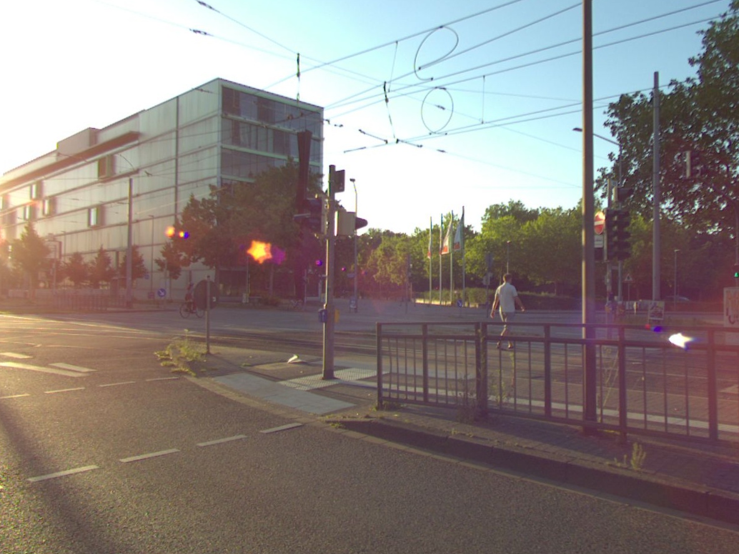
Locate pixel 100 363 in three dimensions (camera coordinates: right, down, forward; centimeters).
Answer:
(-496, 156, 1187)

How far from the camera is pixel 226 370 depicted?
418 inches

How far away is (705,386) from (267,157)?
250 ft

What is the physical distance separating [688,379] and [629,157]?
29750 millimetres

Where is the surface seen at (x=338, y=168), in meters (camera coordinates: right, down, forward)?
(-0.47, -1.64, 9.71)

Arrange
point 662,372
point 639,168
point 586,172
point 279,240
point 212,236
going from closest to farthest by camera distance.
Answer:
point 586,172, point 662,372, point 639,168, point 279,240, point 212,236

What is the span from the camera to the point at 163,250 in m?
72.0

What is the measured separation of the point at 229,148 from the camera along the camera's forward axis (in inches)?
3028

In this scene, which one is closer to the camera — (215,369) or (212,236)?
(215,369)

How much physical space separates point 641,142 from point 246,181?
54660mm

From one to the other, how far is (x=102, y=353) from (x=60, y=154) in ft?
33.7

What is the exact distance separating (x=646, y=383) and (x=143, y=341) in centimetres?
1250

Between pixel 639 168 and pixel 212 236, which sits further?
pixel 212 236

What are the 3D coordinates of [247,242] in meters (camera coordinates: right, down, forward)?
(-10.43, -2.93, 54.55)

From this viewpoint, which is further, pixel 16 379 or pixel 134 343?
pixel 134 343

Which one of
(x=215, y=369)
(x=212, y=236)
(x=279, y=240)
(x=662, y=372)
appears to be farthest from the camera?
(x=212, y=236)

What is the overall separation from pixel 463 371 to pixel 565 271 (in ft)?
238

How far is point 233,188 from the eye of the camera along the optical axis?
7081 cm

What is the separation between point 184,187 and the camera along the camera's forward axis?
81.3 metres

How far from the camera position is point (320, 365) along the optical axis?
36.5 ft

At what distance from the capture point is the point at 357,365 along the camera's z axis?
421 inches

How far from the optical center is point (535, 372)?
31.3 ft

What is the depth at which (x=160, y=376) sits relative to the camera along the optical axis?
10.2 meters
